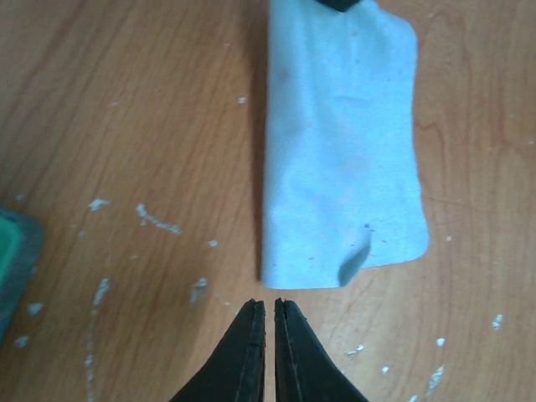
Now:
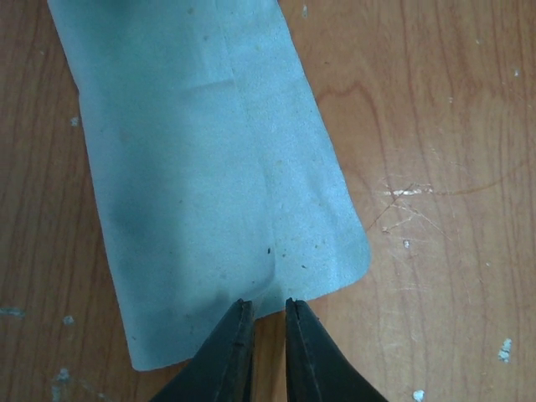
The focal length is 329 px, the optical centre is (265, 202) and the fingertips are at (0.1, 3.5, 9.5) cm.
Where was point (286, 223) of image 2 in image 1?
[377, 209]
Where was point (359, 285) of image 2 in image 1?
[416, 261]
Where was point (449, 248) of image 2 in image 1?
[474, 246]
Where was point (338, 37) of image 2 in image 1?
[428, 89]
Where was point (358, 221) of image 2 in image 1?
[423, 218]
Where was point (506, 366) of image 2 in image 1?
[496, 332]
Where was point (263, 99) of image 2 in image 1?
[380, 120]
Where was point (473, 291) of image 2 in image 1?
[484, 278]
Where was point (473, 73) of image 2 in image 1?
[506, 135]
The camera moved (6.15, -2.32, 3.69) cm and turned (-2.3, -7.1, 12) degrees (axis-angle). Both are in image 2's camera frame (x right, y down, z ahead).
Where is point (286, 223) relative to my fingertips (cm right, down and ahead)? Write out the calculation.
Same point in image 1: (377, 209)
Lens distortion: small
With the camera's turn undone = (377, 209) rotated by (2.3, 7.1, -12) degrees = (422, 167)
Parallax in x = 422 - 286 = 136 px
Pixels from centre = 422 - 265 = 157 px
Depth = (focal length * move right - pixels from centre * move ahead) / parallax = (329 * 6.15 - 157 * 3.69) / 136 = (2023.35 - 579.33) / 136 = 1444.02 / 136 = 10.6 cm
Right of the camera = (x - centre x) * depth / focal length = (286 - 265) * 10.6 / 329 = 0.7 cm
Down from the camera = (y - centre y) * depth / focal length = (223 - 202) * 10.6 / 329 = 0.7 cm
Offset = (right, down, depth) - fingertips = (0.7, 0.7, 10.6) - (0.1, 3.5, 9.5) = (0.6, -2.8, 1.1) cm
Is that point where the fingertips would close? no
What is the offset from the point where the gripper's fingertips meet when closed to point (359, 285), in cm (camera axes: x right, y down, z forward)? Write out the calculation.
Same point in image 1: (416, 261)
Lens distortion: small
With the camera's turn undone = (416, 261) rotated by (2.3, 7.1, -12) degrees = (476, 212)
Parallax in x = 476 - 359 = 117 px
Pixels from centre = 476 - 265 = 211 px
Depth = (focal length * move right - pixels from centre * move ahead) / parallax = (329 * 6.15 - 211 * 3.69) / 117 = (2023.35 - 778.59) / 117 = 1244.76 / 117 = 10.6 cm
Right of the camera = (x - centre x) * depth / focal length = (359 - 265) * 10.6 / 329 = 3.0 cm
Down from the camera = (y - centre y) * depth / focal length = (285 - 202) * 10.6 / 329 = 2.7 cm
Offset = (right, down, depth) - fingertips = (3.0, 2.7, 10.6) - (0.1, 3.5, 9.5) = (2.9, -0.8, 1.1) cm
Is that point where the fingertips would close? maybe
